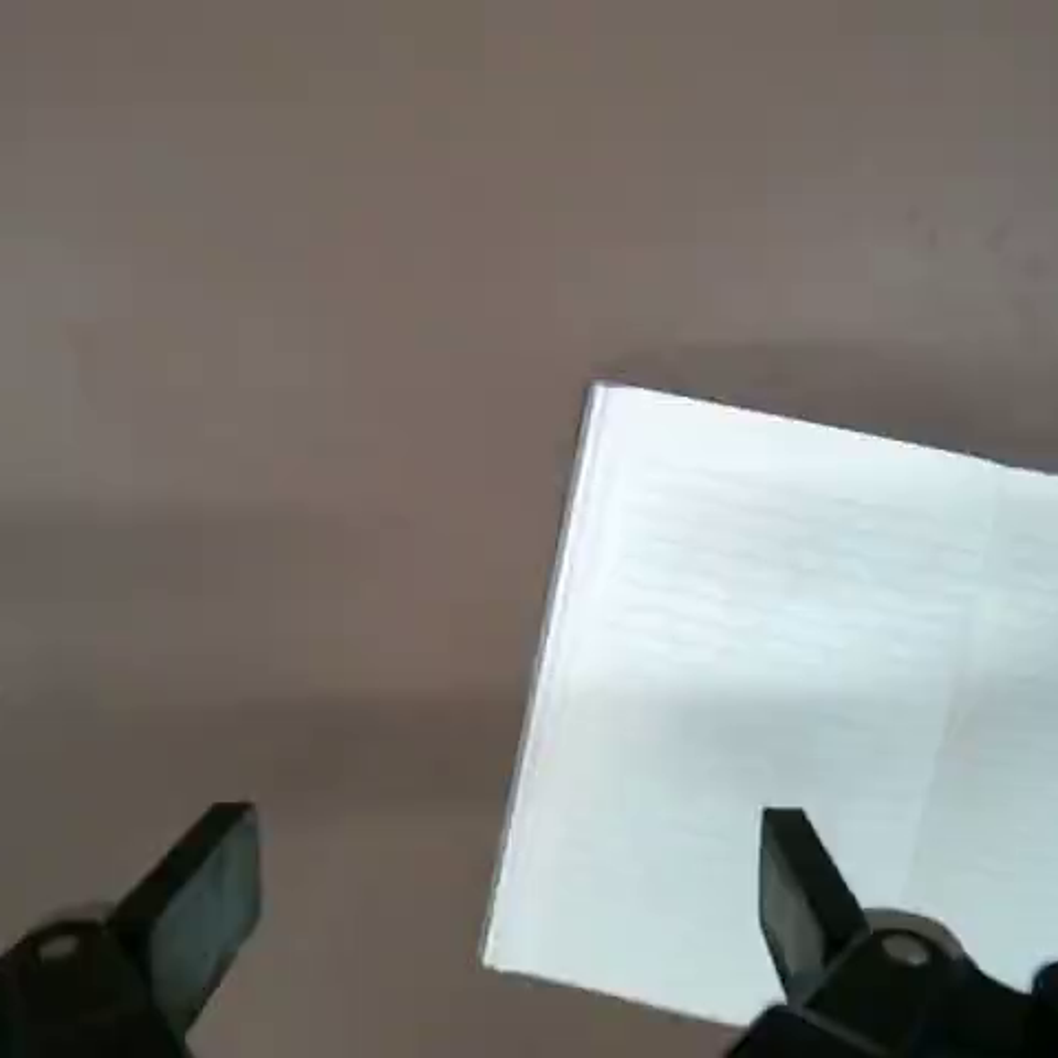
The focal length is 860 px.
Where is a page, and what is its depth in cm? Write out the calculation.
Pixel: (768, 583)
Edges: (679, 1007), (800, 424)
Span in pixels = sqrt((800 - 679)^2 + (1007 - 424)^2) = 595 px
Actual span ≈ 21.3 cm
Depth = focal length * actual span / span in pixels = 860 * 21.3 / 595 = 30.8 cm
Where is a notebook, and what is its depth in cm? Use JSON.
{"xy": [979, 662], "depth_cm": 29.8}
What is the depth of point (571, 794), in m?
0.299
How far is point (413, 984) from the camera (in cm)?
30.8
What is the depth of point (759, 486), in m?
0.283
